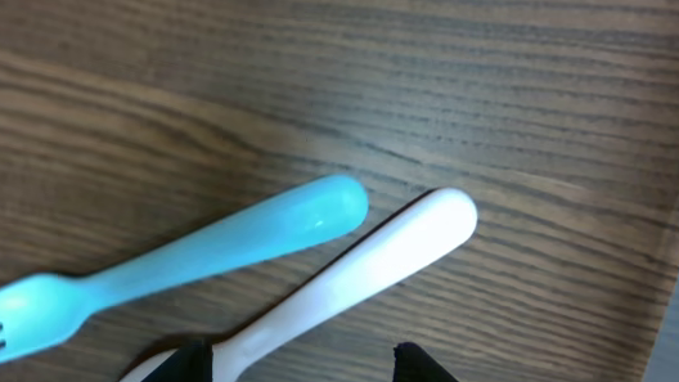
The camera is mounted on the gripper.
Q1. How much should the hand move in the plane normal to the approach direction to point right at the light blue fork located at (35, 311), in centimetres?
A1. 9 centimetres left / 2 centimetres down.

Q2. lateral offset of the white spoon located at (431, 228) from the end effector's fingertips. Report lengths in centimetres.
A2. 5 centimetres right.

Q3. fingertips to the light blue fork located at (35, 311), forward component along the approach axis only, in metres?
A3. Approximately 0.04 metres.

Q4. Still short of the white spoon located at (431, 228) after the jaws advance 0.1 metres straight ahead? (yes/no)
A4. No.

